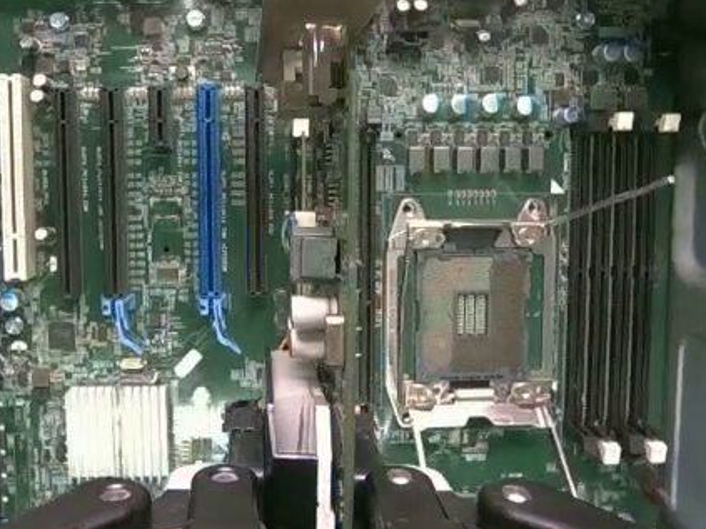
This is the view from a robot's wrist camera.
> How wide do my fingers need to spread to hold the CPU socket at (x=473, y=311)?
approx. 8.1 centimetres
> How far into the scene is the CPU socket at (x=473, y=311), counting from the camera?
approx. 31.1 centimetres
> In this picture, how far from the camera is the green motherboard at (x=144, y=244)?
approx. 30.7 centimetres
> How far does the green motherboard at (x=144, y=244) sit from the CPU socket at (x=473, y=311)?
approx. 15.8 centimetres
